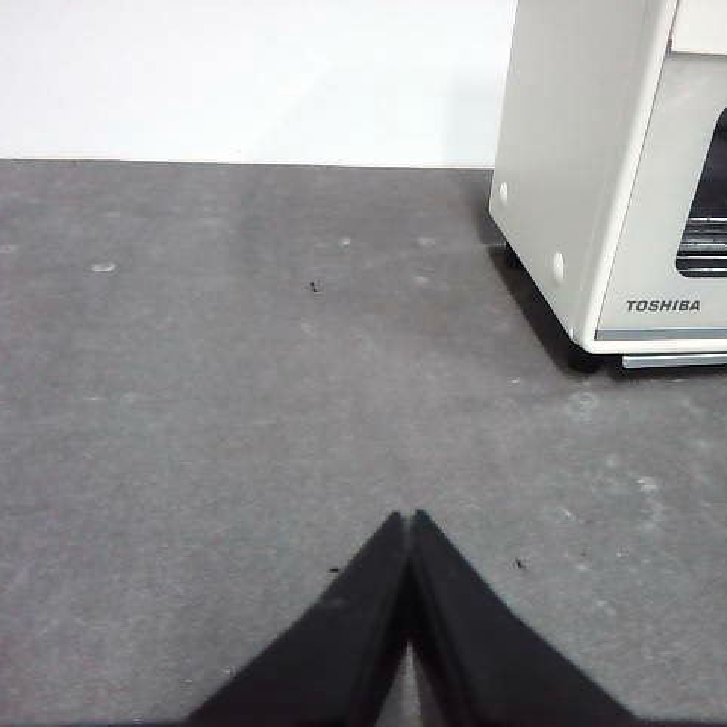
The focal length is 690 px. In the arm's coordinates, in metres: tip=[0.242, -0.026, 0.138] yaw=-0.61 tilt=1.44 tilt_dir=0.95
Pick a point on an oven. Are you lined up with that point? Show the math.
Oven: at (671, 168)
Where the gripper would land if it went straight down: below the picture
Offset right in the picture ≈ 0.120 m
Offset up in the picture ≈ 0.229 m
Picture right, in the arm's axes = (cos(yaw), sin(yaw)) = (cos(-0.61), sin(-0.61)) = (0.820, -0.573)
Picture up, in the arm's axes = (-sin(yaw), cos(yaw)) = (0.573, 0.820)
Move = offset right × picture right + offset up × picture up = 0.120 × (0.820, -0.573) + 0.229 × (0.573, 0.820) = (0.230, 0.119) m
Goal = tip + move = (0.242, -0.026) + (0.230, 0.119) = (0.472, 0.093) m
Length of the move = √(0.230² + 0.119²) = 0.259 m
Lined up (within 0.02 m)? 0.259 ≥ 0.02, so no
